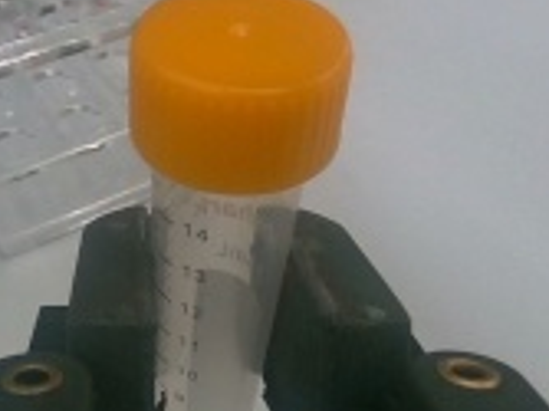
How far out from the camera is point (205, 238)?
2.87 inches

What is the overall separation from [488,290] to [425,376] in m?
0.171

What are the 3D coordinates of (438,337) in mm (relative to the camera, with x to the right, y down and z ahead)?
(48, 40, 223)

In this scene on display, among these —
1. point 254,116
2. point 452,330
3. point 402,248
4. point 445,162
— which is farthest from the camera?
point 445,162

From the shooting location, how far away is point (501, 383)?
74 mm

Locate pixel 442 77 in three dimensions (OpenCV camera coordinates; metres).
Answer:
(0.067, -0.052, 0.317)

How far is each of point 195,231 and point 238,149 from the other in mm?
14

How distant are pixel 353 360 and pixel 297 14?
36 mm

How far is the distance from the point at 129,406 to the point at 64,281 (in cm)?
16.1

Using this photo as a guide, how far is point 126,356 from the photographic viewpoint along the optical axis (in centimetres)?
7.3

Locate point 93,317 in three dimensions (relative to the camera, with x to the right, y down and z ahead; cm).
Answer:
(-1.9, 1.2, 7.3)

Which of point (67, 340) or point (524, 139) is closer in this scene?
point (67, 340)

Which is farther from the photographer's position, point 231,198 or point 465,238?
point 465,238

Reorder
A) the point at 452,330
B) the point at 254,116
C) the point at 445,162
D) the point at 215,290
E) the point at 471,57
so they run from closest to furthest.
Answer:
the point at 254,116 → the point at 215,290 → the point at 452,330 → the point at 445,162 → the point at 471,57

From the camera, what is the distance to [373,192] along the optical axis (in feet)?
0.873

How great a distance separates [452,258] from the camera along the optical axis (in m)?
0.247

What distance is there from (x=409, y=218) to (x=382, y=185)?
1.8 cm

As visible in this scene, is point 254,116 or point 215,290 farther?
point 215,290

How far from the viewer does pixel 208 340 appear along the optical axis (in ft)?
0.280

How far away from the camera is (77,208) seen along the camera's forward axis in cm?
24.7

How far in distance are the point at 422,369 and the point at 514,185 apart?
21.0cm

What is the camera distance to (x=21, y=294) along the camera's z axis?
0.222 metres

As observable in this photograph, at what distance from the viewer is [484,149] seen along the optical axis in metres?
0.286
